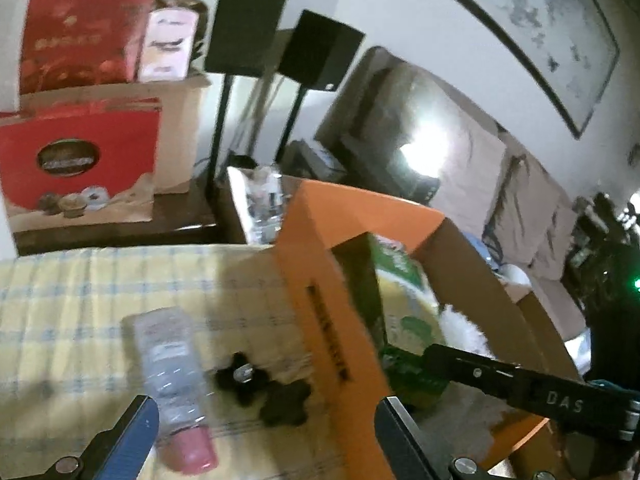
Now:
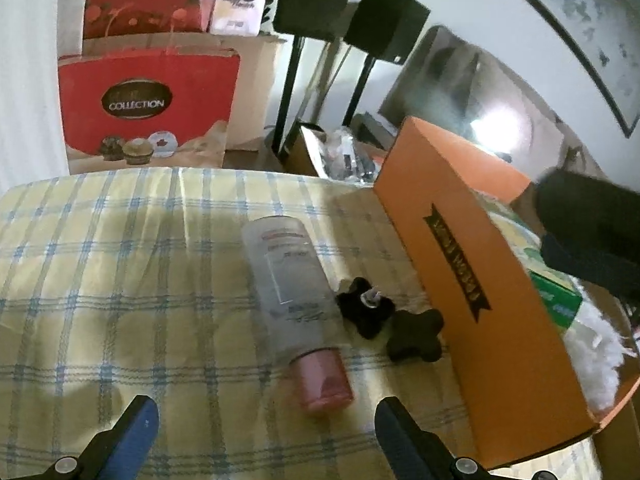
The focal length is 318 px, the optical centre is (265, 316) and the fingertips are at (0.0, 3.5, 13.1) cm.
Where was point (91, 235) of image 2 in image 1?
[24, 324]
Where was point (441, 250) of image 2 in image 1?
[317, 321]
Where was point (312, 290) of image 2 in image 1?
[185, 378]
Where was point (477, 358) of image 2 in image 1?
[345, 419]
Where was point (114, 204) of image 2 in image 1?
[40, 292]
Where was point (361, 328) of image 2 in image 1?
[237, 398]
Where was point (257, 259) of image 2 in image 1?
[144, 351]
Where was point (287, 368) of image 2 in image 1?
[169, 439]
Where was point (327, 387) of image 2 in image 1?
[196, 457]
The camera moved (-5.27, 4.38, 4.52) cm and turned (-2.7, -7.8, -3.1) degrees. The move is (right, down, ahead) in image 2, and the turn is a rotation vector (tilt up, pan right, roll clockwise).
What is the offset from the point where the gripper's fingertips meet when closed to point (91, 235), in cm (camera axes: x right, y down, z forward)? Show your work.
In image 1: (24, 324)
Lens distortion: too large to triangulate
Depth ~ 19.7 cm
Right of the camera ~ -12.4 cm
Down from the camera ~ -5.7 cm
Offset = (right, down, depth) - fingertips = (-12.4, -5.7, 19.7) - (0.0, 3.5, 13.1) = (-12.4, -9.2, 6.6) cm
Would closing now pinch that exact spot? no
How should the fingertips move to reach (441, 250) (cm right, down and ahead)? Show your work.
In image 1: (317, 321)
Lens distortion: too large to triangulate
Depth ~ 20.8 cm
Right of the camera ~ 13.2 cm
Down from the camera ~ -4.9 cm
Offset = (right, down, depth) - fingertips = (13.2, -4.9, 20.8) - (0.0, 3.5, 13.1) = (13.2, -8.4, 7.7) cm
Would closing now pinch that exact spot? no
